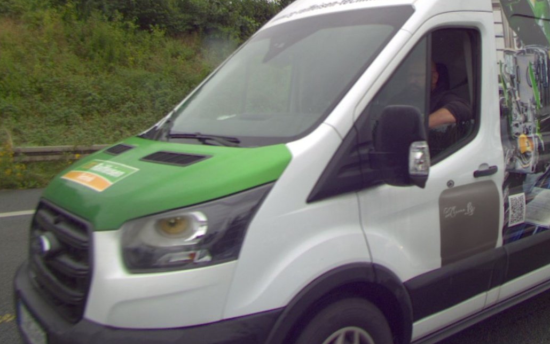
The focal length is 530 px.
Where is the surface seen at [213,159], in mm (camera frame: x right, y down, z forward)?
(-282, -58, 2545)

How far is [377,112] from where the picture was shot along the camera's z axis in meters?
2.50

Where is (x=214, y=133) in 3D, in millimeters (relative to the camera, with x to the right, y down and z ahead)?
(-338, -218, 3084)

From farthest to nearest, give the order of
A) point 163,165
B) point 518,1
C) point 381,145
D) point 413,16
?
point 518,1, point 413,16, point 163,165, point 381,145

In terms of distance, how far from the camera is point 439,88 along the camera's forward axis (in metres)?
3.21

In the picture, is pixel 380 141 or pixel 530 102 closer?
pixel 380 141

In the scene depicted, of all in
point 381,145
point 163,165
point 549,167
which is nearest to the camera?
point 381,145

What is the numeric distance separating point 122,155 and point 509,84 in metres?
2.31

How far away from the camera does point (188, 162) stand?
2531 millimetres

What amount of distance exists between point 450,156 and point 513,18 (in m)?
0.99

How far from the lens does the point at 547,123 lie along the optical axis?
10.9 feet

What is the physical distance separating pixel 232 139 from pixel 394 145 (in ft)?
2.90

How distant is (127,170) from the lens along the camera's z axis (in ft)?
8.93

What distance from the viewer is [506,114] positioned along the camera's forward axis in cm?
305

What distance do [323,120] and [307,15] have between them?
1415mm

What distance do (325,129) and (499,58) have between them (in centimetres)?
131

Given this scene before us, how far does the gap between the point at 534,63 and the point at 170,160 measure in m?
2.33

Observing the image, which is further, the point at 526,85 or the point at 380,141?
the point at 526,85

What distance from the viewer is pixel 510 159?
3.04 metres

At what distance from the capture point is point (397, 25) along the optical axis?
9.30ft

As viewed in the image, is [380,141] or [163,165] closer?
[380,141]

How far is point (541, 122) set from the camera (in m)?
3.29

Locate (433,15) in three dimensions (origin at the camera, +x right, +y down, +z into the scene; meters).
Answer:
(0.87, -0.81, 2.75)
